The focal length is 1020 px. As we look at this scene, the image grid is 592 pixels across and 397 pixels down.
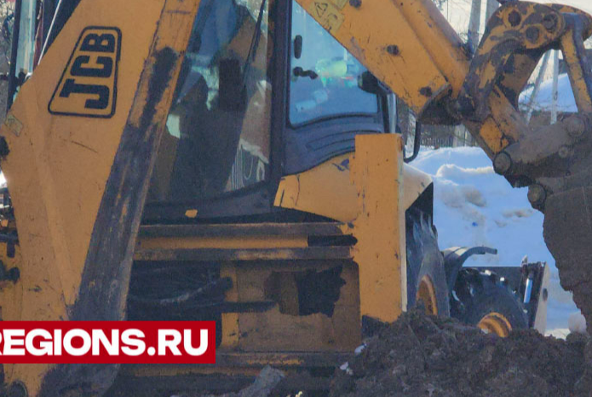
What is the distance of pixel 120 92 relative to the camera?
4.83 meters

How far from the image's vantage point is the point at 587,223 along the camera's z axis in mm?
4045

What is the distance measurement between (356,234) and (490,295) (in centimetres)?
265

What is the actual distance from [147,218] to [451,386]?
193cm

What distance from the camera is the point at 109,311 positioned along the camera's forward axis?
15.9 ft

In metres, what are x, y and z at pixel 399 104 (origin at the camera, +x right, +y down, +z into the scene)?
(0.69, -0.62, 6.78)

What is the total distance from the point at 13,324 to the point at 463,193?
12.6m

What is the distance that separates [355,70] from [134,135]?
5.15ft

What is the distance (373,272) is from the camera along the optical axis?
499 cm

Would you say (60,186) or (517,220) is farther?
(517,220)

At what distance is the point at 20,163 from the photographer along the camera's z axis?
4.95 m

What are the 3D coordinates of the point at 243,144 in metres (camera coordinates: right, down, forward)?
(-0.28, -0.28, 5.40)

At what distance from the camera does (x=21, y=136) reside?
4.96 meters

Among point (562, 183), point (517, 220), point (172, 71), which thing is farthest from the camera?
point (517, 220)

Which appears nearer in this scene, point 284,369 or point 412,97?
point 412,97

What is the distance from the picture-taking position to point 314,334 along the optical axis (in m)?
5.34

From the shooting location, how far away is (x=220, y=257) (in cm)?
525

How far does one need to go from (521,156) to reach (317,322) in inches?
67.0

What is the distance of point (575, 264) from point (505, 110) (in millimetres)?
688

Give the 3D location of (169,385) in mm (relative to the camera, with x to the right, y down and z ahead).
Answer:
(-650, 959, 5232)

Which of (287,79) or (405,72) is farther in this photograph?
(287,79)

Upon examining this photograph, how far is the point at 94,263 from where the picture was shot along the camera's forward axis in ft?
15.6

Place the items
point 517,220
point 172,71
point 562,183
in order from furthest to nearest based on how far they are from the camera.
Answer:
point 517,220 > point 172,71 > point 562,183
